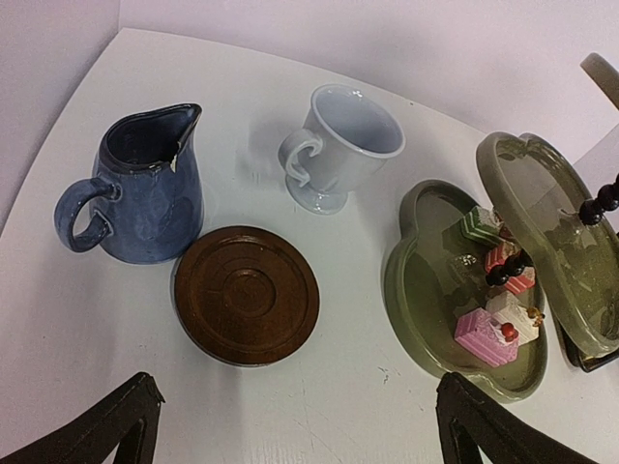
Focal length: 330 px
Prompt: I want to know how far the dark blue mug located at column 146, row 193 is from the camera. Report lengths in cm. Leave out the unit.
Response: 18.3

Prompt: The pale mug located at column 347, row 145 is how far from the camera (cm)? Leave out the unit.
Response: 23.0

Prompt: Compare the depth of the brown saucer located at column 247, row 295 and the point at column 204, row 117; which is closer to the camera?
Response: brown saucer located at column 247, row 295

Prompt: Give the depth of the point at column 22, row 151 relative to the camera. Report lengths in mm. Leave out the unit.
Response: 213

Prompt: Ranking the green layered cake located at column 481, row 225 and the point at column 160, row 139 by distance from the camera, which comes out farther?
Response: green layered cake located at column 481, row 225

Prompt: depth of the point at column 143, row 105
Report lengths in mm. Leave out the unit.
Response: 310

